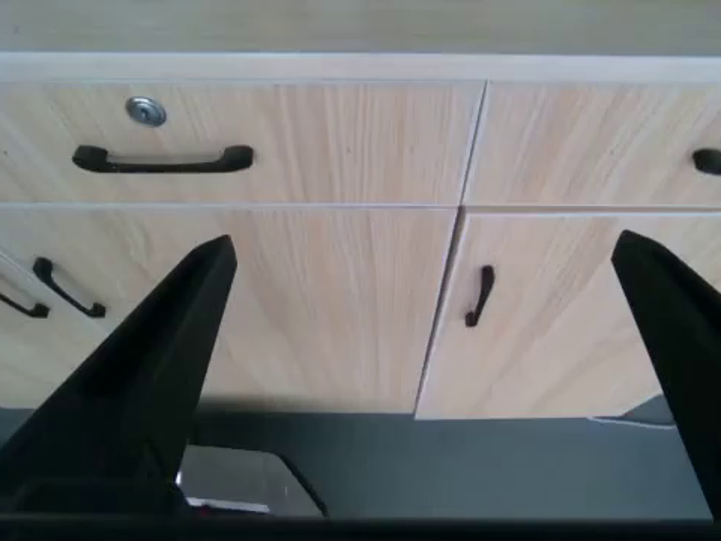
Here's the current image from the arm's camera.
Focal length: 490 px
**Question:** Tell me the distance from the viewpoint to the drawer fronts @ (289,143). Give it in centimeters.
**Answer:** The drawer fronts @ (289,143) sits about 34.7 centimeters away.

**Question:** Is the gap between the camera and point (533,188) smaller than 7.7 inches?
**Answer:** no

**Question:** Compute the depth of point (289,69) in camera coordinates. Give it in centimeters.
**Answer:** Somewhere near 29.6 centimeters.

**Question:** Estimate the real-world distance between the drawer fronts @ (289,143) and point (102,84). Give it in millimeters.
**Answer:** The distance is about 115 millimeters.

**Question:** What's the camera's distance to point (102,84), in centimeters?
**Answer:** It's about 30.6 centimeters away.

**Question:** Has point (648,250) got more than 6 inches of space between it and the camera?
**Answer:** no

